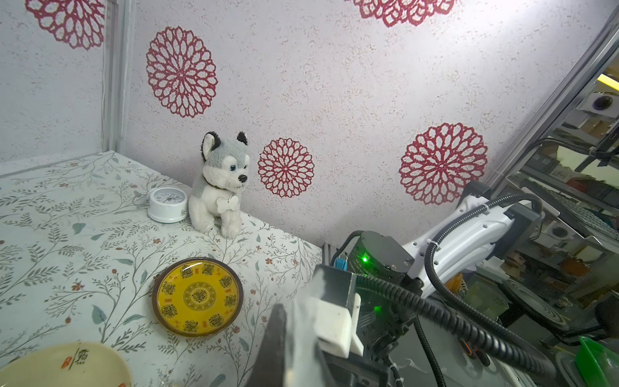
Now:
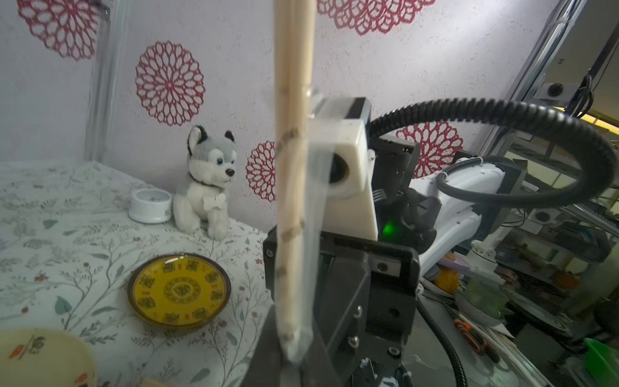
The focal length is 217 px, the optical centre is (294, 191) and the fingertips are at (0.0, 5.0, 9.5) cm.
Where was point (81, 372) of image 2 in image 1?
[120, 381]
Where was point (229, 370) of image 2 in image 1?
[242, 376]
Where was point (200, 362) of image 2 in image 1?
[217, 368]
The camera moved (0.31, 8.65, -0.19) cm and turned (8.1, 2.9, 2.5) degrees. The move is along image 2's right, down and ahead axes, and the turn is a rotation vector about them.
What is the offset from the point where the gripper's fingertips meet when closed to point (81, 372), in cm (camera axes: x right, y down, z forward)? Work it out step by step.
Match in image 1: (120, 381)
Lens distortion: small
With the camera's turn undone = (120, 381) rotated by (-8.1, -2.9, -2.5) degrees = (82, 465)
Disparity in y = 465 − 372 = 93 px
Pixels from centre = 465 − 191 = 274 px
Depth = (focal length × move down − pixels from centre × move ahead) / disparity = (217 × 8.65 − 274 × (-0.19)) / 93 = (1877.05 − (-52.06)) / 93 = 1929.11 / 93 = 20.7 cm
Right of the camera ≈ -20.4 cm
Down from the camera ≈ 16.3 cm
Offset = (right, down, depth) − fingertips = (-20.4, 16.3, 20.7) − (0.0, 5.0, 9.5) = (-20.4, 11.3, 11.2) cm
Between the fingers? no
